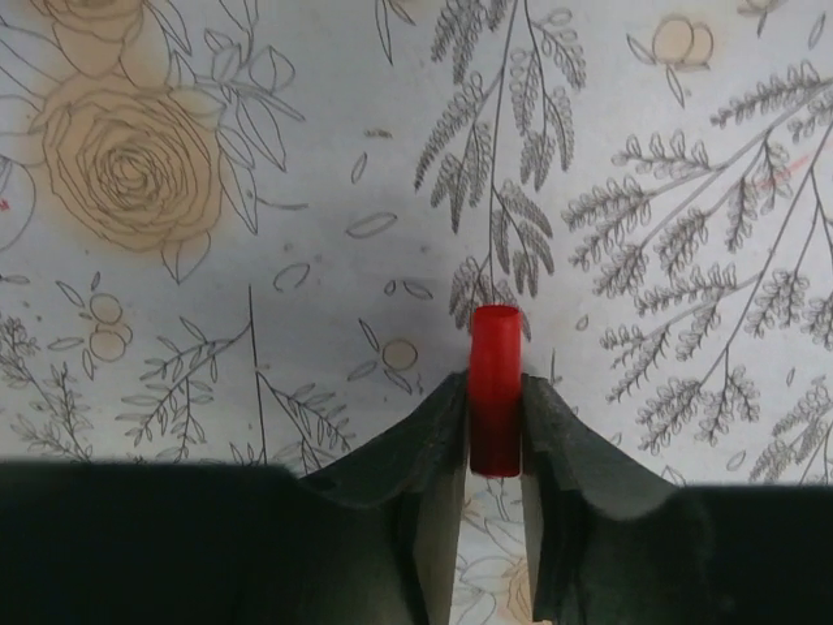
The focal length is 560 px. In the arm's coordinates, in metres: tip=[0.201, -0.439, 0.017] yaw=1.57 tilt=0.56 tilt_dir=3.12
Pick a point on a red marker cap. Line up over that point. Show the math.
Red marker cap: at (495, 345)
Where the gripper would land: (491, 388)
Gap right in the image ~ 0.001 m
Gap up in the image ~ 0.018 m
Image right, in the arm's axes = (cos(yaw), sin(yaw)) = (cos(1.57), sin(1.57)) = (0.001, 1.000)
Image up, in the arm's axes = (-sin(yaw), cos(yaw)) = (-1.000, 0.001)
Move = gap right * image right + gap up * image up = 0.001 * (0.001, 1.000) + 0.018 * (-1.000, 0.001) = (-0.018, 0.001) m
Goal = tip + move = (0.201, -0.439) + (-0.018, 0.001) = (0.183, -0.438) m
Distance to move = sqrt((-0.018)**2 + 0.001**2) = 0.018 m
Already lined up (within 0.02 m)? 0.018 < 0.02, so yes
